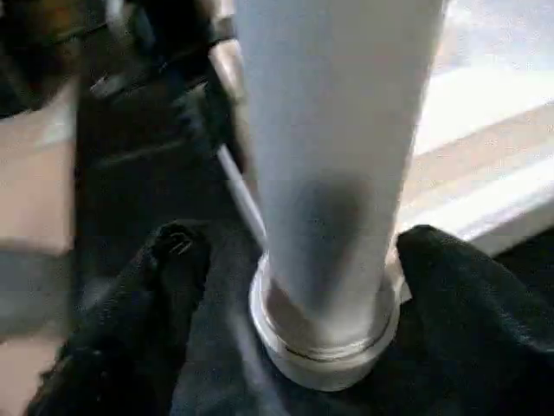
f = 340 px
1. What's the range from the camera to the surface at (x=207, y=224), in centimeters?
26.0 cm
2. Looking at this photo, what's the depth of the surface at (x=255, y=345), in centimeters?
20.0 cm
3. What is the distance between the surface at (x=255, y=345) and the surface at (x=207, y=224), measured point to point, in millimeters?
100 mm
